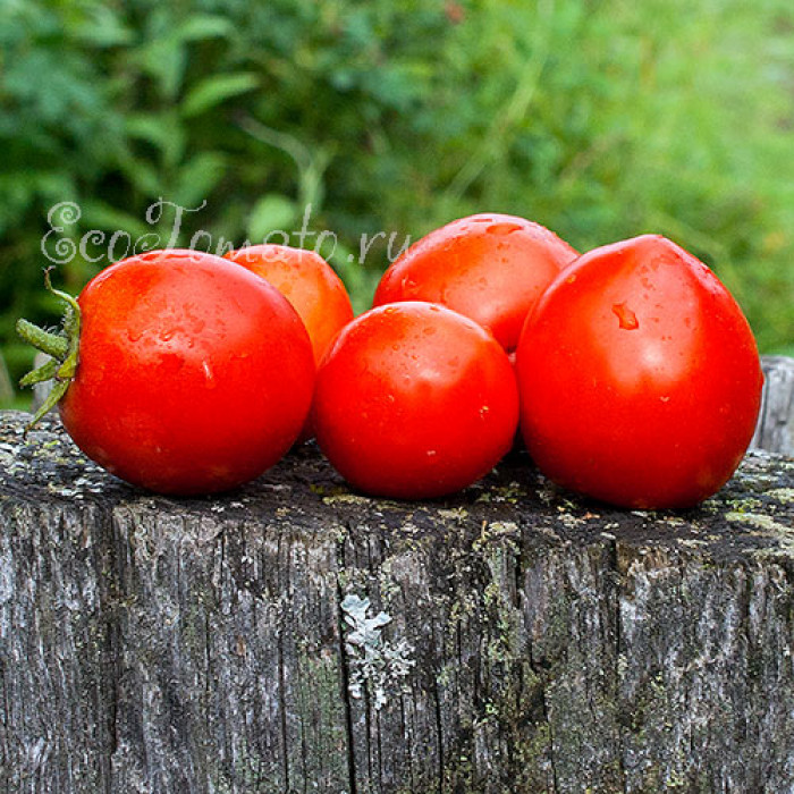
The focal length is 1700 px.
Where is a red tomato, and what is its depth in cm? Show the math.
Pixel: (639, 378)
Opposite edges: (625, 242), (650, 507)
Size in pixels = √((650 - 625)² + (507 - 242)²) = 266 px
Real size ≈ 7.0 cm
Depth = focal length · real size / size in pixels = 1700 · 7.0 / 266 = 44.7 cm
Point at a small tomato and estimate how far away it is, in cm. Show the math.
Pixel: (414, 402)
Opposite edges: (312, 411), (516, 393)
Size in pixels = √((516 - 312)² + (411 - 393)²) = 205 px
Real size ≈ 5.4 cm
Depth = focal length · real size / size in pixels = 1700 · 5.4 / 205 = 44.8 cm
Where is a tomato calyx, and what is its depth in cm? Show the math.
Pixel: (53, 349)
Opposite edges: (31, 429), (50, 268)
Size in pixels = √((50 - 31)² + (429 - 268)²) = 162 px
Real size ≈ 4.2 cm
Depth = focal length · real size / size in pixels = 1700 · 4.2 / 162 = 44.1 cm
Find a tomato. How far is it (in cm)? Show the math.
Pixel: (187, 372)
Opposite edges: (83, 322), (298, 429)
Size in pixels = √((298 - 83)² + (429 - 322)²) = 240 px
Real size ≈ 6.2 cm
Depth = focal length · real size / size in pixels = 1700 · 6.2 / 240 = 43.9 cm
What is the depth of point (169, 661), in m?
0.442
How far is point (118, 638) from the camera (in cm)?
44.5
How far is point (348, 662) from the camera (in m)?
0.437
